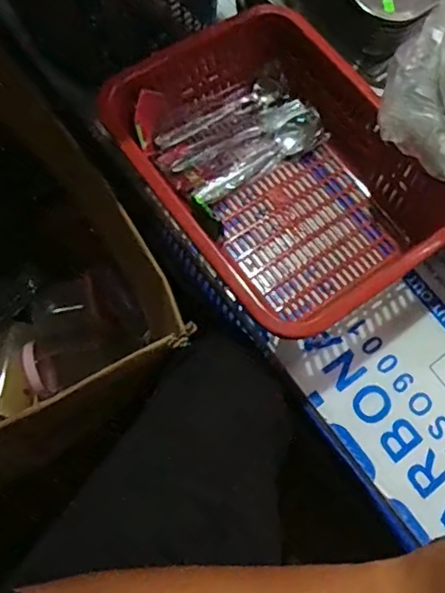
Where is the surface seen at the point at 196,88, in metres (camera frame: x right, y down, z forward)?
(-0.025, -0.239, 0.637)

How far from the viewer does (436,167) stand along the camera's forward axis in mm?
478

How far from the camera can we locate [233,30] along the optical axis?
24.34 inches

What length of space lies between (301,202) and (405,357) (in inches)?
8.53

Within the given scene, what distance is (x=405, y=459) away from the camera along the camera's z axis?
19.75 inches

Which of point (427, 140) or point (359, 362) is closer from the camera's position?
point (427, 140)

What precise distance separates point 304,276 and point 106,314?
0.556 m

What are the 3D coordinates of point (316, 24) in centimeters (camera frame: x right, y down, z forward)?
(12.3, -34.1, 67.7)

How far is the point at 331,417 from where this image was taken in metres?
0.524

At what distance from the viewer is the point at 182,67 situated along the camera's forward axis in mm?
615

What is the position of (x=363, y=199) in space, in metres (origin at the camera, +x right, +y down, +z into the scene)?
(0.168, -0.114, 0.613)

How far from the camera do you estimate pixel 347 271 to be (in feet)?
1.899

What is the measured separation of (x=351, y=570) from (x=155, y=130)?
49.7 cm

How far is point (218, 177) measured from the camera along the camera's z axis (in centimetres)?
62.5

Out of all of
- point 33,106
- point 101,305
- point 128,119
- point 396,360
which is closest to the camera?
point 396,360

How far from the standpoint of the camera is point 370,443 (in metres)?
0.512

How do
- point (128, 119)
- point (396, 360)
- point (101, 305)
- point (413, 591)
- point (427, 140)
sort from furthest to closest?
point (101, 305), point (128, 119), point (396, 360), point (427, 140), point (413, 591)

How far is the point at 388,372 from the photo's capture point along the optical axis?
53.4 cm

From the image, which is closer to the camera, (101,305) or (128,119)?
(128,119)

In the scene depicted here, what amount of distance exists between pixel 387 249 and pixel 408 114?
5.89 inches

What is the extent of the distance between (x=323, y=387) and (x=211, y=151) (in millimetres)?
304

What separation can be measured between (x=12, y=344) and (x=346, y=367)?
26.36 inches

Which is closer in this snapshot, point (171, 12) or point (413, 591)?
point (413, 591)
